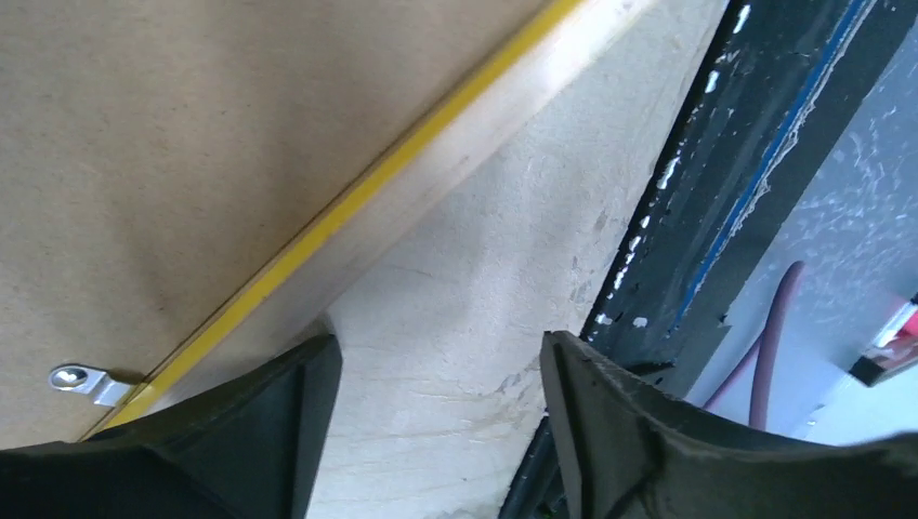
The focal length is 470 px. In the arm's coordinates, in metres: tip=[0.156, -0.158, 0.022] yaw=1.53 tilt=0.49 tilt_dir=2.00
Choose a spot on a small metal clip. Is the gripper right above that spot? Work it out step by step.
Small metal clip: pixel (78, 378)
Going straight down, the gripper lands at: (421, 310)
Error right in the picture: about -0.091 m
Error up in the picture: about 0.018 m, after correcting for the viewing angle (in raw pixels, the point is below the landing spot)
Picture right, in the arm's axes = (cos(yaw), sin(yaw)) = (cos(1.53), sin(1.53)) = (0.041, 0.999)
Picture up, in the arm's axes = (-sin(yaw), cos(yaw)) = (-0.999, 0.041)
Move = error right * picture right + error up * picture up = -0.091 * (0.041, 0.999) + 0.018 * (-0.999, 0.041) = (-0.022, -0.090) m
Goal = tip + move = (0.156, -0.158) + (-0.022, -0.090) = (0.134, -0.248) m
Length of the move = sqrt((-0.022)^2 + (-0.090)^2) = 0.093 m
Lined up (within 0.02 m)? 0.093 >= 0.02, so no
